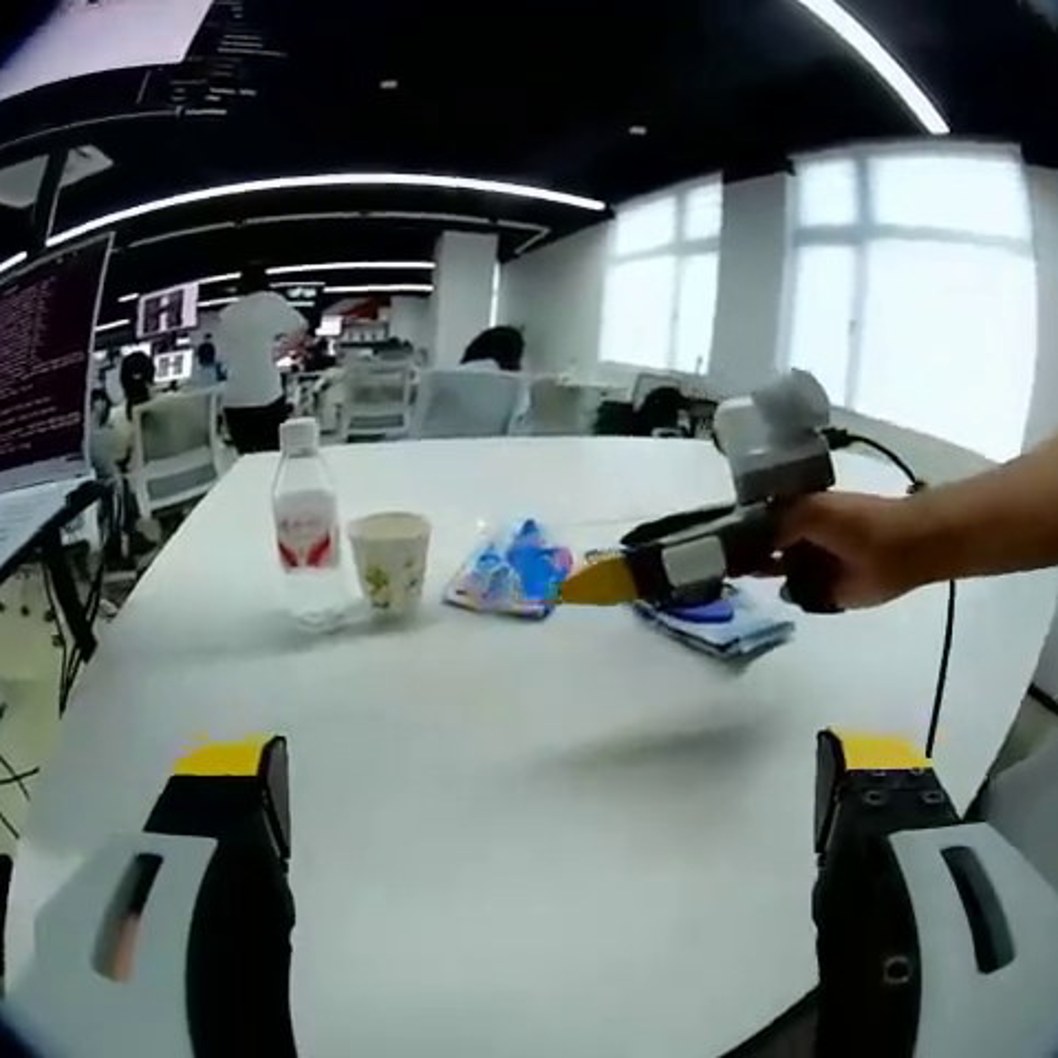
Operator: Hey, the place where the cup at column 386, row 541 is: how would the bottle at column 303, row 494 have to move to get there, in the camera's left/right, up/down and forward/back?
1. 6 centimeters right, 4 centimeters down, 4 centimeters forward
2. 6 centimeters left, 4 centimeters up, 4 centimeters forward
3. 6 centimeters right, 4 centimeters up, 4 centimeters forward
4. 6 centimeters left, 4 centimeters down, 4 centimeters forward
Robot: 1.
Operator: Is the cup small enough across to fit between gripper fingers set to 3 centimeters?
1. Yes
2. No
Robot: 2.
